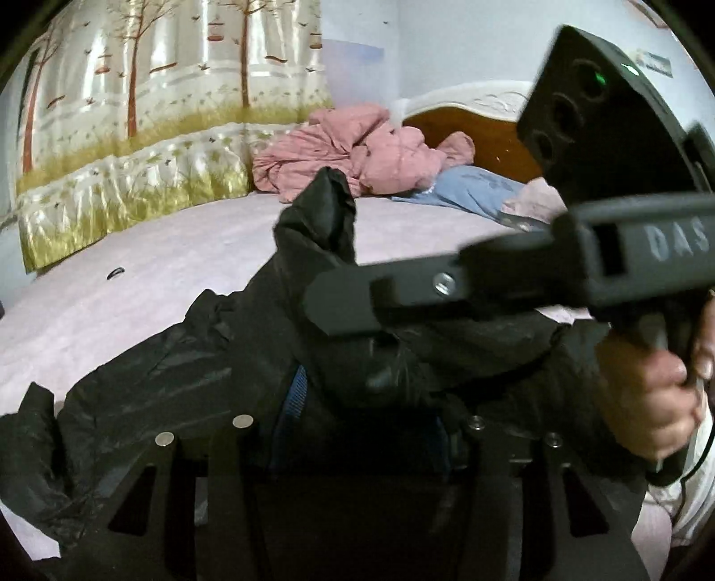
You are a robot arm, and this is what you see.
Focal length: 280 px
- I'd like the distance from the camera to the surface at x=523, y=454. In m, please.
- 0.066m
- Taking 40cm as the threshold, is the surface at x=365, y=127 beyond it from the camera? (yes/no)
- yes
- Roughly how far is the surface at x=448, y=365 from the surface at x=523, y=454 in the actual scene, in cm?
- 14.1cm
